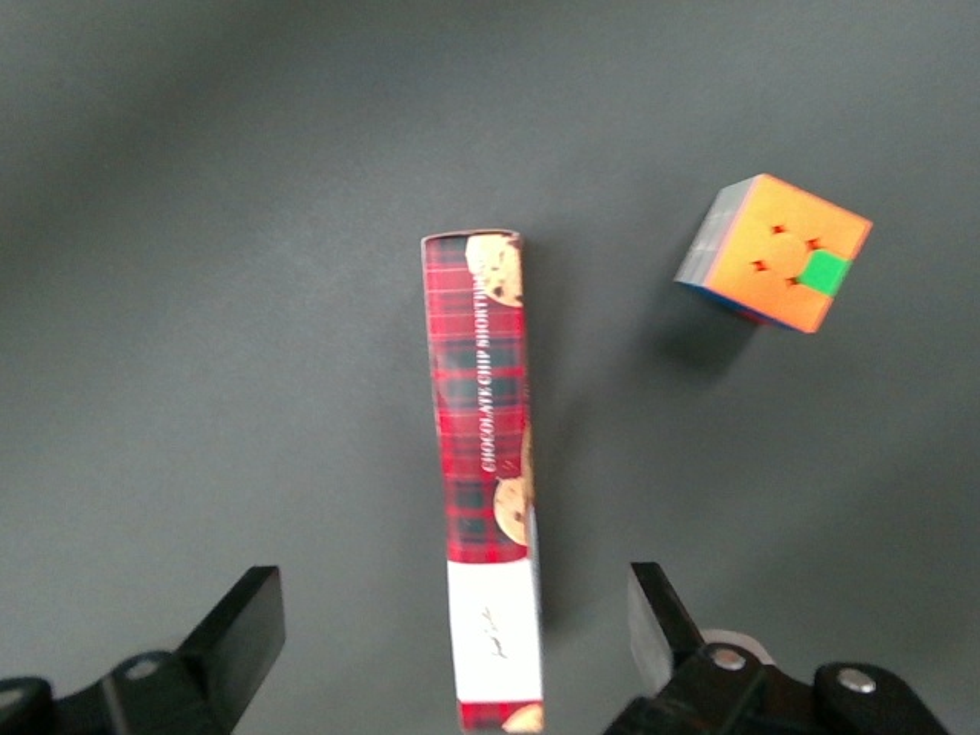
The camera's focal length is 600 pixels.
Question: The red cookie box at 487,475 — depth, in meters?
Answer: 0.256 meters

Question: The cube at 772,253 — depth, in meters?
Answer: 0.270 meters

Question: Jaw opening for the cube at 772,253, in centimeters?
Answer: 7.5 centimeters

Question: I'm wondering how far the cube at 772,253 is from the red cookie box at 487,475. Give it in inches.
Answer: 6.5 inches

